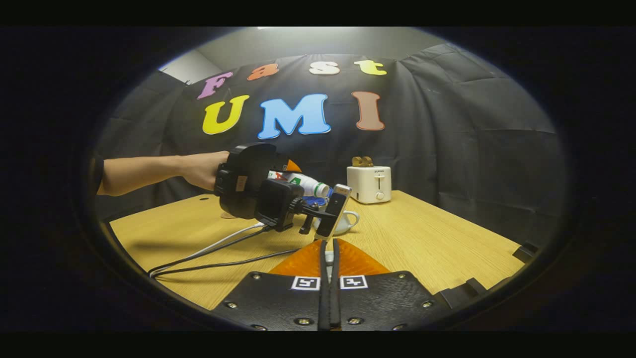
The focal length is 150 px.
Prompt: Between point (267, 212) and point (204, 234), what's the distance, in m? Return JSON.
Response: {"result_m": 0.272}

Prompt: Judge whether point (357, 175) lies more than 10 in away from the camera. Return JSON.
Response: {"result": true}

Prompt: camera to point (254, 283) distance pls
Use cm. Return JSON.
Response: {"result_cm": 6.0}

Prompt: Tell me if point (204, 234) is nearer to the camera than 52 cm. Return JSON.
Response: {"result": true}

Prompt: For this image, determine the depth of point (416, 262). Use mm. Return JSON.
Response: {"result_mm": 176}

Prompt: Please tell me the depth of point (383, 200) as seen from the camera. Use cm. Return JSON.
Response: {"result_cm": 54.3}

